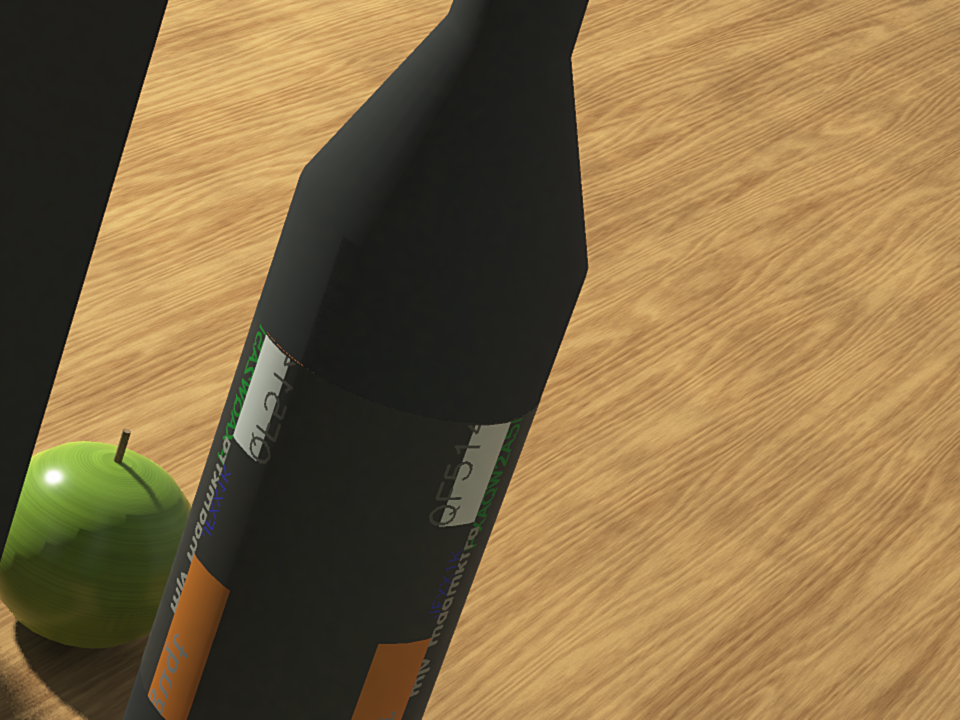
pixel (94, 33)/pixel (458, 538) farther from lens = pixel (458, 538)
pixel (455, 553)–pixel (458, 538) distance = 0.5 centimetres
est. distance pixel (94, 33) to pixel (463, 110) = 20.5 centimetres
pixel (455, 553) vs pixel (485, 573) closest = pixel (455, 553)
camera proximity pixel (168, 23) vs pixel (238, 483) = pixel (238, 483)
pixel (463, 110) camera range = 74.4 centimetres
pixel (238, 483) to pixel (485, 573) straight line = 25.6 centimetres
